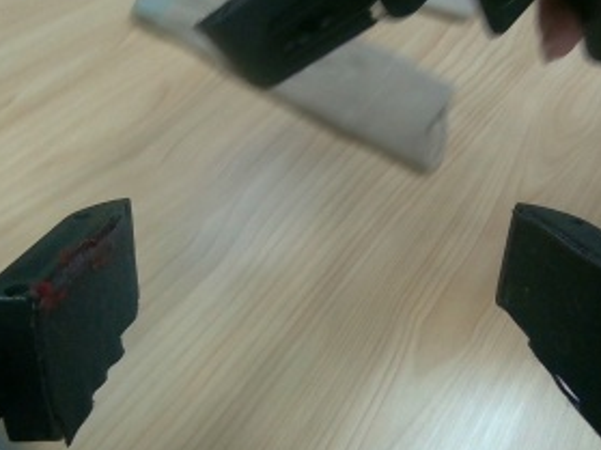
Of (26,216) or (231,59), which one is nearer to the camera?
(231,59)

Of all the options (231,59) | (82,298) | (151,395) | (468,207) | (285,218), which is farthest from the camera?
(468,207)

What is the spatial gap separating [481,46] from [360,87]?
0.404ft

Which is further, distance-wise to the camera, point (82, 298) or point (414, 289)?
point (414, 289)

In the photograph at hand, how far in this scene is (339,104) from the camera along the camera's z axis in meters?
0.30

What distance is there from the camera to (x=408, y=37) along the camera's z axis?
1.192ft

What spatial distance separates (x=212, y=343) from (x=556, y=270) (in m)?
0.16

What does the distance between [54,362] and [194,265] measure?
0.17m

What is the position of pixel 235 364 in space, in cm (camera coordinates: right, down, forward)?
(-3.0, 6.3, 21.1)

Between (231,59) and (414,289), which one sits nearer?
(231,59)

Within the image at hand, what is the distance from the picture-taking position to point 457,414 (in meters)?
0.21

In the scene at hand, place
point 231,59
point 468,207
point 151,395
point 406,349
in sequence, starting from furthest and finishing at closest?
point 468,207 → point 406,349 → point 151,395 → point 231,59

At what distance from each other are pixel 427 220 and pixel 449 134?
75 millimetres

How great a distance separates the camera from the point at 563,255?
0.283 feet

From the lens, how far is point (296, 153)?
284 millimetres

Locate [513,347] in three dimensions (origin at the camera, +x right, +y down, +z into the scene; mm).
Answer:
(104, 60, 235)

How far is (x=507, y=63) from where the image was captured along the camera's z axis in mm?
362

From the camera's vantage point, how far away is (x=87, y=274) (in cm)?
7.0

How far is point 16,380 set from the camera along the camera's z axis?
0.06m

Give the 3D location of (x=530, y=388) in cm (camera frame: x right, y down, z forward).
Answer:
(10.7, 7.6, 22.5)

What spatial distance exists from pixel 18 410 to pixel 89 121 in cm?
24.9

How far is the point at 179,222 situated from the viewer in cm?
24.7

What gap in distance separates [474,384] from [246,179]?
0.16 m
